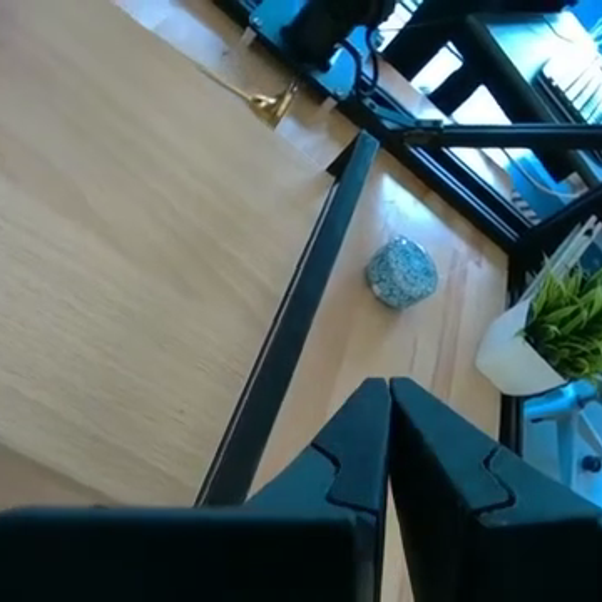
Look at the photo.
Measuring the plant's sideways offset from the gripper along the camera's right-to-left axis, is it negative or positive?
Negative
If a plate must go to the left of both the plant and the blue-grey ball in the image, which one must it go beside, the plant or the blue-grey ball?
The blue-grey ball
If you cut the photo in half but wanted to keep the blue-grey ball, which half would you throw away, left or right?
Left
